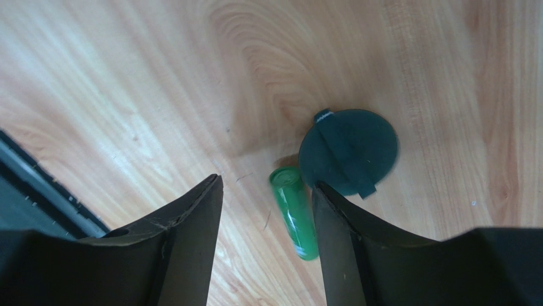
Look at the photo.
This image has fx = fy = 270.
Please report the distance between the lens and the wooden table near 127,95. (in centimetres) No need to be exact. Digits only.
15
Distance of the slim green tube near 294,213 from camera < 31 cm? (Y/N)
Y.
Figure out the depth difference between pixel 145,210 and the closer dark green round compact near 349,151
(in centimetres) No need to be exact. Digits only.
6
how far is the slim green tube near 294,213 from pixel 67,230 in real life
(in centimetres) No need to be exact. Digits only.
20
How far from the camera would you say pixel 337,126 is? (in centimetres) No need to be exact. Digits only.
14
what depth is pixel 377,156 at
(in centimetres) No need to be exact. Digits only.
14
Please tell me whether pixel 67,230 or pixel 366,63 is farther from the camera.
pixel 67,230
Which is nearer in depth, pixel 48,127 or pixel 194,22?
pixel 194,22
